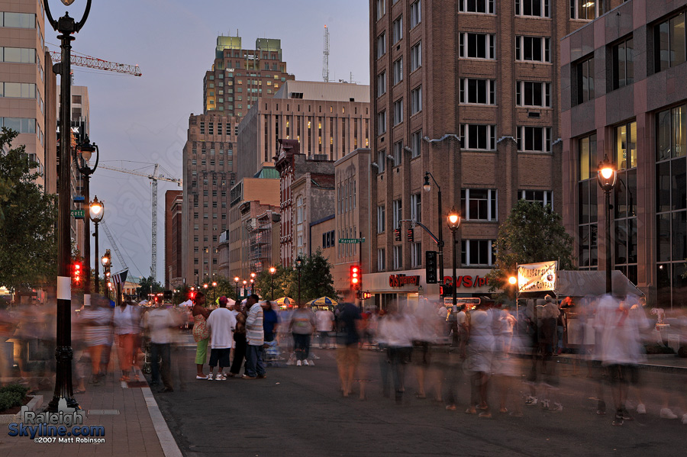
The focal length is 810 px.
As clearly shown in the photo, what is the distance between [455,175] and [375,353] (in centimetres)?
2849

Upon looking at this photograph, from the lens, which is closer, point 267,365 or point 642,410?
point 642,410

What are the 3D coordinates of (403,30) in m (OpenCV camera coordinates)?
(4.87, -16.12, 66.00)

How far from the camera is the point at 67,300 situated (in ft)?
42.4

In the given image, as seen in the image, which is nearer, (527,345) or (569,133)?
(527,345)

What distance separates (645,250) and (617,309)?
27.0 metres

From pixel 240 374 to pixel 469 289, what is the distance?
39.7 metres

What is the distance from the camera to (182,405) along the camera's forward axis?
15.7 meters

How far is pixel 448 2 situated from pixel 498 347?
5058 cm

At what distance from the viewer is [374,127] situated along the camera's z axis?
72.4 m

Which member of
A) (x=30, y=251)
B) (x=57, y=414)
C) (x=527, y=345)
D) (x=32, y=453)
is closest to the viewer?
(x=32, y=453)

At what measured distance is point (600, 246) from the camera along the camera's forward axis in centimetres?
4231

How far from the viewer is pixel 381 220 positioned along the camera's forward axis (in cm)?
7112

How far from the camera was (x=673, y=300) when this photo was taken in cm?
3662

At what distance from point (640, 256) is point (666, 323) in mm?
8131

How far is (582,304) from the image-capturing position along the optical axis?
1253 inches

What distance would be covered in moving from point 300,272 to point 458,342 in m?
39.6

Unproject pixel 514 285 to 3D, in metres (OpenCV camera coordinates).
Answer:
(9.38, 3.13, 44.47)

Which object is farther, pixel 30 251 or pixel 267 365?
pixel 30 251

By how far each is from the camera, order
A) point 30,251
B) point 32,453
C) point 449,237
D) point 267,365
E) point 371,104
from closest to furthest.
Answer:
point 32,453, point 267,365, point 30,251, point 449,237, point 371,104

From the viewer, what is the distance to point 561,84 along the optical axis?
4553 centimetres

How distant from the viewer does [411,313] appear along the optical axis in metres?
16.5

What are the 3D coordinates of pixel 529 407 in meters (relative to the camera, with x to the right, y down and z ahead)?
(3.41, 3.29, 14.92)
